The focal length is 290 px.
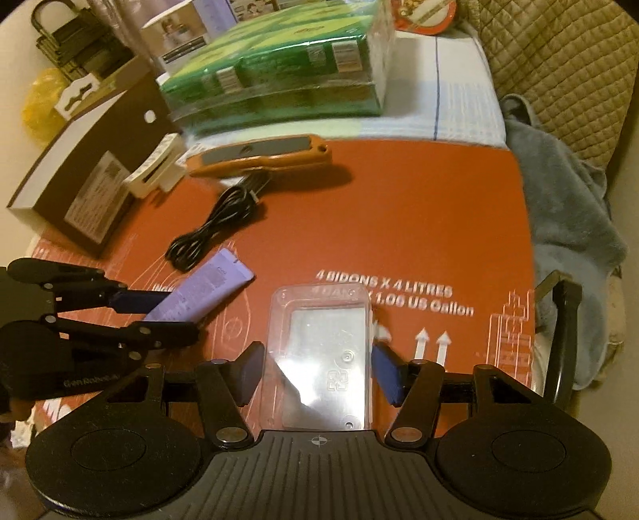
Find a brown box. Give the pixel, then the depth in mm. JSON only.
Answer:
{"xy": [80, 184], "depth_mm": 258}

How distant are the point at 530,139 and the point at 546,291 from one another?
36.2cm

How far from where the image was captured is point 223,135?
0.341m

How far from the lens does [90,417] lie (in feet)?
0.167

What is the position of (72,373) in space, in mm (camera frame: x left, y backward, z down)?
(119, -101, 46)

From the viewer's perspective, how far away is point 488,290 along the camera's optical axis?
0.557ft

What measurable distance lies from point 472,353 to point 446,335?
0.020 m

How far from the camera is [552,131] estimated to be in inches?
17.80

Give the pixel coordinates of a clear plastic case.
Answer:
(322, 360)

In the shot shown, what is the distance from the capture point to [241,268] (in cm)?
22.5

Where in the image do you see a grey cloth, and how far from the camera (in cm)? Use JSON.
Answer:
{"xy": [567, 200], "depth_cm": 37.5}

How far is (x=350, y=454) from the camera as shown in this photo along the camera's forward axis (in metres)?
0.053

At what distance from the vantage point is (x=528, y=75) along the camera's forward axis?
1.243 feet

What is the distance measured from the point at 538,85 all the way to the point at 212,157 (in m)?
0.628

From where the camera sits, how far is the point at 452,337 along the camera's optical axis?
16.4cm

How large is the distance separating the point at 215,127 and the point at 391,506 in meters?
0.409

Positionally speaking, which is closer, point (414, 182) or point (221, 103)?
point (414, 182)

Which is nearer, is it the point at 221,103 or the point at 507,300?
the point at 507,300

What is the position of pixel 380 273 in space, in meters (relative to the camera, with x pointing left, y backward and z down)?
(-0.041, -0.197, -0.002)

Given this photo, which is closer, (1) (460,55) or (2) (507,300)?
(2) (507,300)
